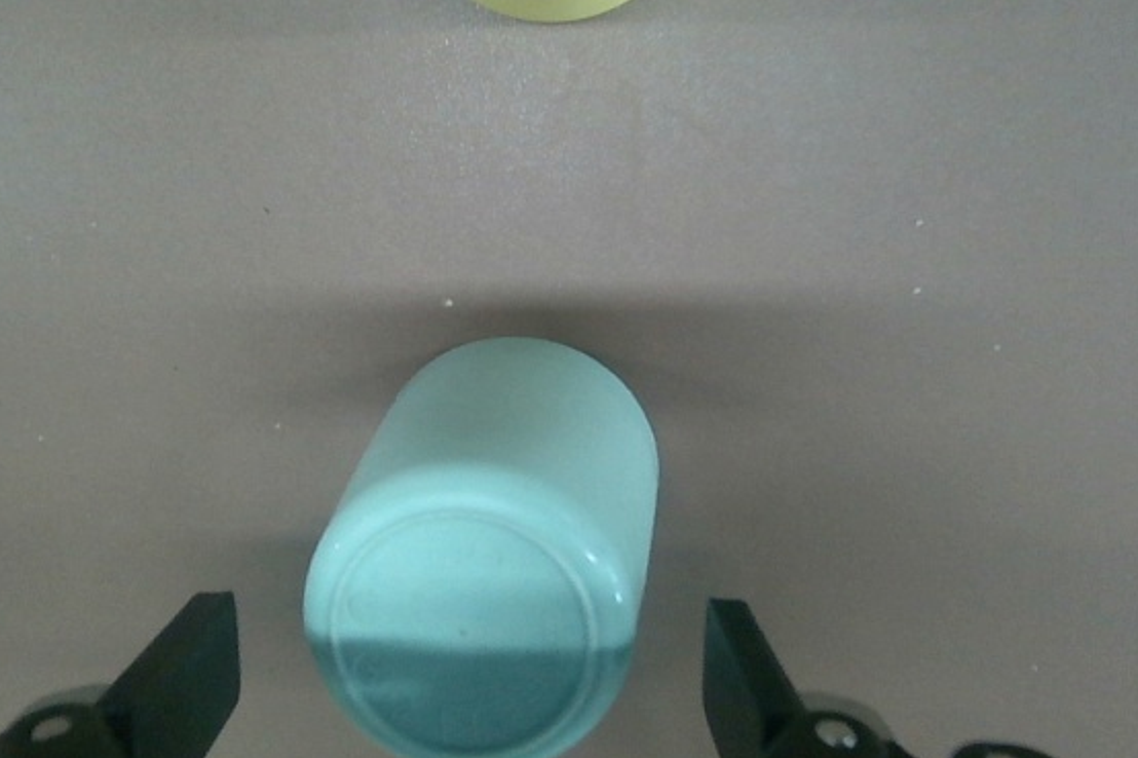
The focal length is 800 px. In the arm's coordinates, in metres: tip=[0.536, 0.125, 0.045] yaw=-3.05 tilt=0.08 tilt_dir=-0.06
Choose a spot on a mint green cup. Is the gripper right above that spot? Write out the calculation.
Mint green cup: pixel (473, 594)
Going straight down, the gripper lands at: (478, 619)
Error right in the picture ≈ 0.005 m
Error up in the picture ≈ 0.022 m
Picture right, in the arm's axes = (cos(yaw), sin(yaw)) = (cos(-3.05), sin(-3.05)) = (-0.996, -0.091)
Picture up, in the arm's axes = (-sin(yaw), cos(yaw)) = (0.091, -0.996)
Move = error right × picture right + error up × picture up = 0.005 × (-0.996, -0.091) + 0.022 × (0.091, -0.996) = (-0.003, -0.022) m
Target = tip + move = (0.536, 0.125) + (-0.003, -0.022) = (0.533, 0.103) m
Length of the move = √((-0.003)² + (-0.022)²) = 0.022 m
Lined up (within 0.02 m)? 0.022 ≥ 0.02, so no
